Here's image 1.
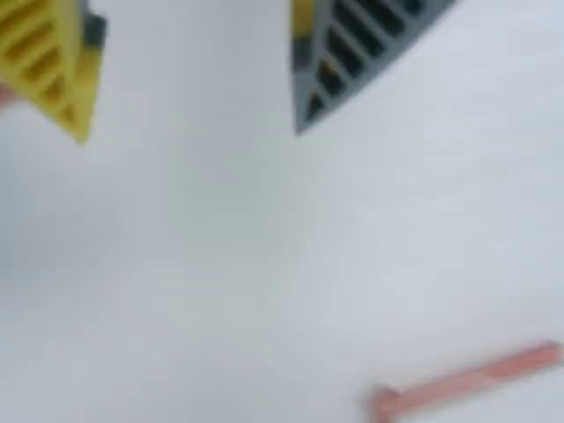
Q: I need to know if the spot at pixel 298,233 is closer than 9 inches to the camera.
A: No.
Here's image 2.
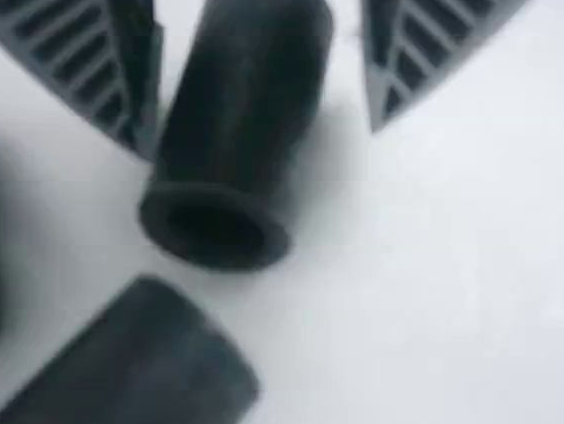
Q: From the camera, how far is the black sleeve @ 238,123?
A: 3.8 inches.
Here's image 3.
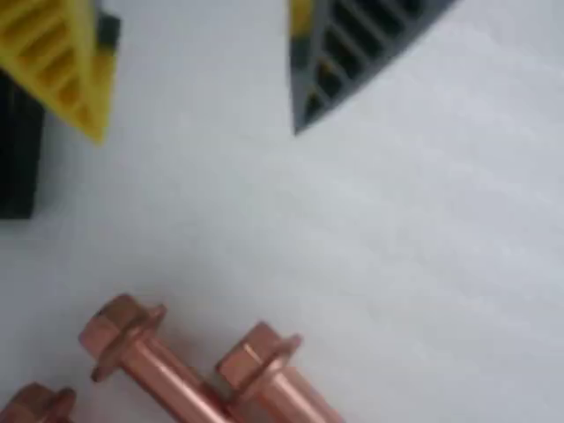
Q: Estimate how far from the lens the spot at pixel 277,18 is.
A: 7.4 inches.
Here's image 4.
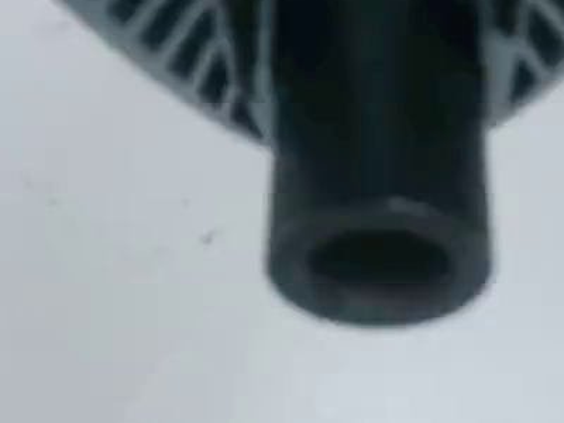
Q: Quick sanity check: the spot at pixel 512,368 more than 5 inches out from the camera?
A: Yes.
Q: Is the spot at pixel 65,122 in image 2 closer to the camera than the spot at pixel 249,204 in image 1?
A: Yes.
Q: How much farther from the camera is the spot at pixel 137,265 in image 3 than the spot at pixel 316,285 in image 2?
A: 1.3 inches.
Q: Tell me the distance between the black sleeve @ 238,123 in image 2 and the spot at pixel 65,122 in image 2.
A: 2.3 inches.
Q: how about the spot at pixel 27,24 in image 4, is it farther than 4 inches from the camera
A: Yes.
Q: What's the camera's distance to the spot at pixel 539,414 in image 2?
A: 7.2 inches.
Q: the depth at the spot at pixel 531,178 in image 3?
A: 7.8 inches.
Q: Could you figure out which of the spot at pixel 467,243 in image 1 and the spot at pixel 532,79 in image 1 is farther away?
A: The spot at pixel 532,79 in image 1.
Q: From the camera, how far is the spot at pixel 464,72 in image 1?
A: 14.0 inches.
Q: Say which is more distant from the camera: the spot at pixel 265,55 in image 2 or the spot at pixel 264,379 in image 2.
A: The spot at pixel 264,379 in image 2.
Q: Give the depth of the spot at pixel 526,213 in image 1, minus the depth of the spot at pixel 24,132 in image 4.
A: 2.6 inches.
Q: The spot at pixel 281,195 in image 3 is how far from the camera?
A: 7.5 inches.
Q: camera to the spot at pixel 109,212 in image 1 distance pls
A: 12.7 inches.
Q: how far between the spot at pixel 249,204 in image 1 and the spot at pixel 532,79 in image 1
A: 10.6 inches.
